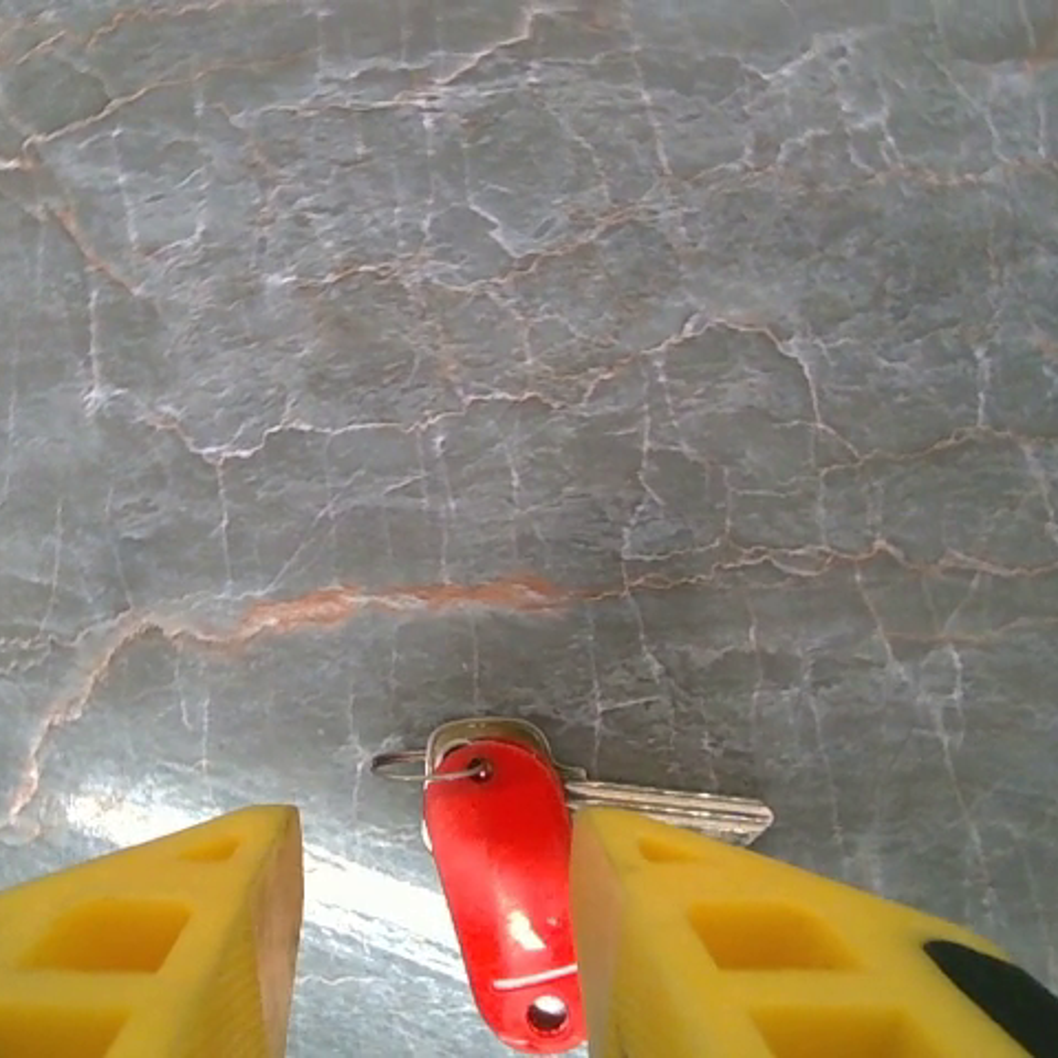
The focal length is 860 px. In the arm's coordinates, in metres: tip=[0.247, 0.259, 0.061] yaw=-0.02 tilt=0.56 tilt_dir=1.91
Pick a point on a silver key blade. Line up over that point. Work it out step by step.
Silver key blade: pixel (732, 821)
Spot straight below the gripper: (490, 775)
Offset right in the image ≈ 0.035 m
Offset up in the image ≈ -0.008 m
Image right, in the arm's axes = (cos(yaw), sin(yaw)) = (cos(-0.02), sin(-0.02)) = (1.000, -0.020)
Image up, in the arm's axes = (-sin(yaw), cos(yaw)) = (0.020, 1.000)
Move = offset right × image right + offset up × image up = 0.035 × (1.000, -0.020) + (-0.008) × (0.020, 1.000) = (0.035, -0.009) m
Target = tip + move = (0.247, 0.259) + (0.035, -0.009) = (0.282, 0.250) m
Distance to move = √(0.035² + (-0.009)²) = 0.036 m
Lined up to begin with (within 0.02 m)? 0.036 ≥ 0.02, so no
